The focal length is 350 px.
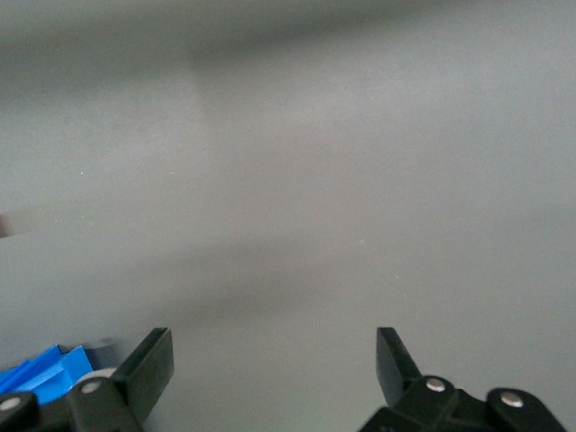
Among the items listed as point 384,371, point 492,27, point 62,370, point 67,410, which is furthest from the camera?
point 62,370

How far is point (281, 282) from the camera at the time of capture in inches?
22.90

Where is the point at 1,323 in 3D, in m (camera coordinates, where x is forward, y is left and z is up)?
(0.595, 0.498, -0.183)

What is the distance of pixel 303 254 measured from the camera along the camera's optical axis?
571 millimetres

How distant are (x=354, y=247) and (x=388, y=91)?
247 mm

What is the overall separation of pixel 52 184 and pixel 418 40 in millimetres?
599

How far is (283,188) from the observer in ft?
1.796

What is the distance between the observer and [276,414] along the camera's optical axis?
0.639 meters

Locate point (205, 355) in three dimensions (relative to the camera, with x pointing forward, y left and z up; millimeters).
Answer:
(612, 149, -245)

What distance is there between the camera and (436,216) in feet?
1.833

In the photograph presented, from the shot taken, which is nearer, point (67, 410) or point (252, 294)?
point (67, 410)

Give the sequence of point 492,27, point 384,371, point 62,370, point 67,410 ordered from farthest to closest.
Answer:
point 62,370 > point 492,27 > point 384,371 > point 67,410

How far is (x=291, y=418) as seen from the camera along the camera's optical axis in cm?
64.2

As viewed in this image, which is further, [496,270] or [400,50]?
[496,270]

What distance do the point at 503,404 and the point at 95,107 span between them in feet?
1.942

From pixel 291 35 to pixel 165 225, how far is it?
347 millimetres

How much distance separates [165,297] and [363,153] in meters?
0.402

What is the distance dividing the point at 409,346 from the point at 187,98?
0.551 metres

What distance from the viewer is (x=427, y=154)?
1.762ft

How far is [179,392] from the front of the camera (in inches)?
24.74

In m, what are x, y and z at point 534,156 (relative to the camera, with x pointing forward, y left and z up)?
(0.538, -0.380, 0.096)

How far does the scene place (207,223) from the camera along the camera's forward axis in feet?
1.834

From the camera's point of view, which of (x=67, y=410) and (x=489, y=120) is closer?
(x=67, y=410)
